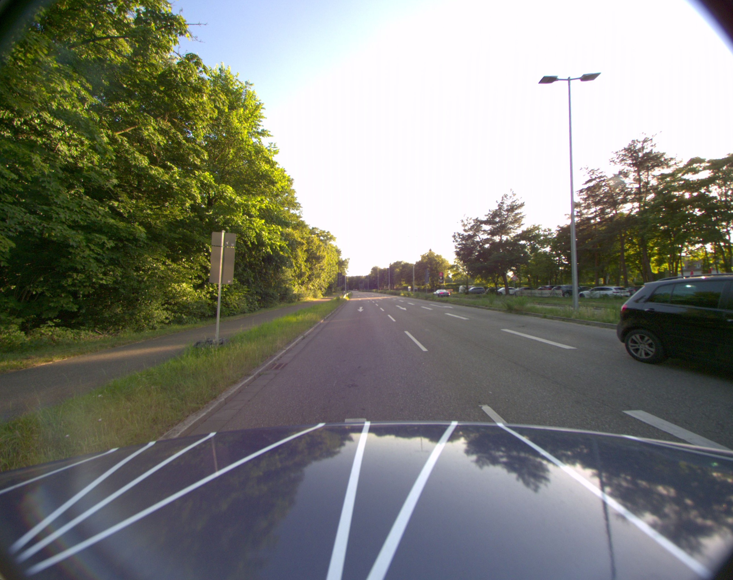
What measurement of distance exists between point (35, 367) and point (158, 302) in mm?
4837

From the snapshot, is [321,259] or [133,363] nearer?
[133,363]

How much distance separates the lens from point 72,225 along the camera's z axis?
6.98 metres

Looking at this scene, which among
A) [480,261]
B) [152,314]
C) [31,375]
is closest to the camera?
[31,375]

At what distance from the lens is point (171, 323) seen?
413 inches

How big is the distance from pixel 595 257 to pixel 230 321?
54.7m

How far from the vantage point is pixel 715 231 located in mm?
28034

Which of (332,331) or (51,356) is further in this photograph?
(332,331)

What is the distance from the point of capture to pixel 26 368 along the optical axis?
5.16 meters

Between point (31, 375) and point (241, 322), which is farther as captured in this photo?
point (241, 322)

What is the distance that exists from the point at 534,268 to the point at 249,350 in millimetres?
67612

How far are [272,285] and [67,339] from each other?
1552 cm

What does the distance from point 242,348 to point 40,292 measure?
5665 mm

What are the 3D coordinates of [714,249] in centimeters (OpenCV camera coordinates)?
(4084, -513, 3033)

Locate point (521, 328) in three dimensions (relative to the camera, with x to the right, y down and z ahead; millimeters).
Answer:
(5805, 1332, 9731)

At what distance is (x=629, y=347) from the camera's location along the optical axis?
4.91 metres

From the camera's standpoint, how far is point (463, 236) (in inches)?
1503

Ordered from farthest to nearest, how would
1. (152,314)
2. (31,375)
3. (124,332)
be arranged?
(152,314) > (124,332) > (31,375)

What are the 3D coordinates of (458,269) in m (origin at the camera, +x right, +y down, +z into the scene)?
(18.23, -4.69, 51.77)

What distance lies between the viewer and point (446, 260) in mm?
78545

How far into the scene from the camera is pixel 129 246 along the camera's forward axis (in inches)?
328

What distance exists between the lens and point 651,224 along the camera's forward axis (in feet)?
101

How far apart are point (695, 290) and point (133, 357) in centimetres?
1131
